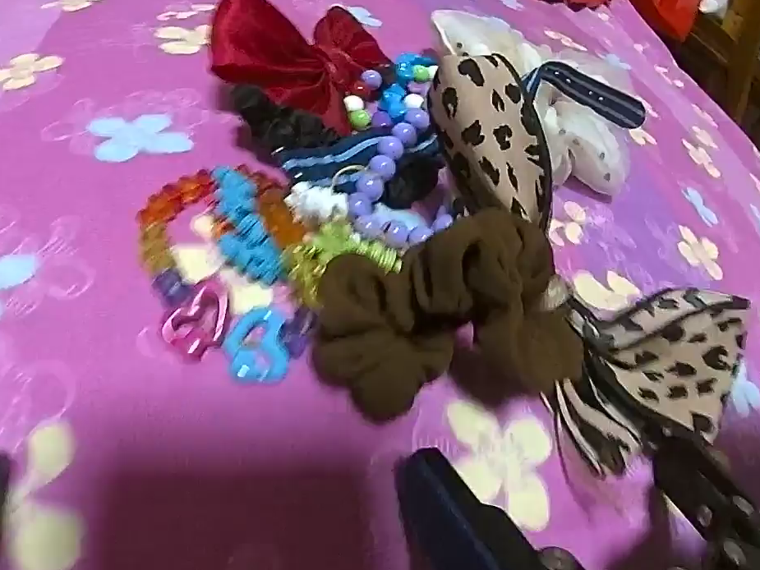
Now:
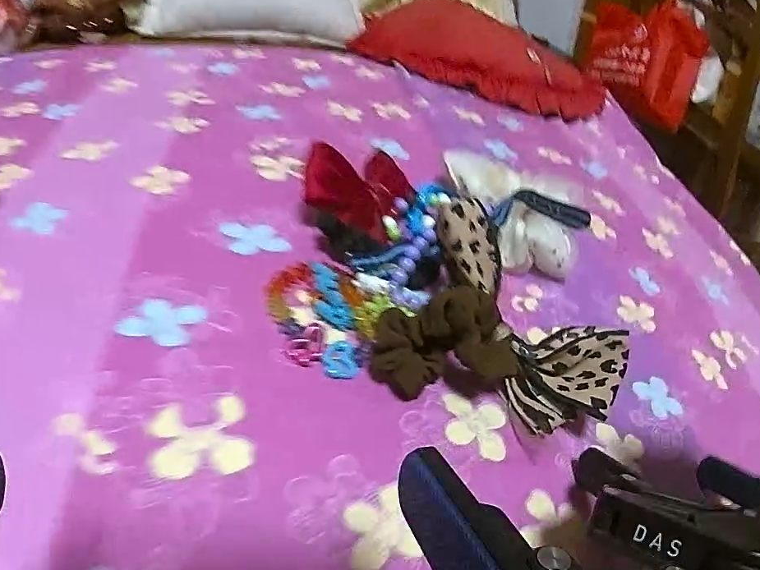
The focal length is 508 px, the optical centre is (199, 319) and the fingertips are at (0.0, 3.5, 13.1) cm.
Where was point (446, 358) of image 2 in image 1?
[456, 339]
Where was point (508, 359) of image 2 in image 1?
[568, 347]
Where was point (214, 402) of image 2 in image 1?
[27, 436]
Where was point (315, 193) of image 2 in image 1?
[228, 58]
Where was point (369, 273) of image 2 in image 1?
[315, 183]
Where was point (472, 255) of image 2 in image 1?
[500, 151]
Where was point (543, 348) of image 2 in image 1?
[621, 326]
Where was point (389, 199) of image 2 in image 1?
[352, 72]
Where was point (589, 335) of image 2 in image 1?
[697, 308]
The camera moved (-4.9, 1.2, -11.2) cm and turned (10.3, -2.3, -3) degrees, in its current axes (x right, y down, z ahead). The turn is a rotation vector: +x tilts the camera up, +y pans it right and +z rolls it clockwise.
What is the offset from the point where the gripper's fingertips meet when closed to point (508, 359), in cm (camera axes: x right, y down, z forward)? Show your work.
In image 1: (568, 347)
Lens distortion: large, but it has little effect on this depth
Without the rotation = (568, 347) rotated by (-10.3, 2.3, 3) degrees = (608, 464)
Disparity in y = 464 − 359 = 105 px
Pixels from centre = 464 − 319 = 145 px
Depth = (focal length × move down − pixels from centre × move ahead) ÷ disparity = (508 × 1.2 − 145 × (-11.2)) ÷ 105 = (609.6 − (-1624)) ÷ 105 = 2233.6 ÷ 105 = 21.3 cm
Right of the camera ≈ 15.0 cm
Down from the camera ≈ 1.9 cm
From the fingertips = (right, down, depth) − fingertips = (15.0, 1.9, 21.3) − (0.0, 3.5, 13.1) = (15.0, -1.6, 8.2) cm
Between the fingers? no
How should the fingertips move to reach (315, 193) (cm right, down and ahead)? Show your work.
In image 1: (228, 58)
Lens distortion: large, but it has little effect on this depth
Without the rotation = (228, 58) rotated by (-10.3, 2.3, 3) degrees = (256, 166)
Disparity in x = 256 − 315 = -59 px
Pixels from centre = 256 − 199 = 57 px
Depth = (focal length × move right − pixels from centre × move ahead) ÷ disparity = (508 × (-4.9) − 57 × (-11.2)) ÷ (-59) = (-2489.2 − (-638.4)) ÷ (-59) = -1850.8 ÷ (-59) = 31.4 cm
Right of the camera ≈ 7.5 cm
Down from the camera ≈ -8.1 cm
From the fingertips = (right, down, depth) − fingertips = (7.5, -8.1, 31.4) − (0.0, 3.5, 13.1) = (7.5, -11.6, 18.3) cm
Between the fingers? no
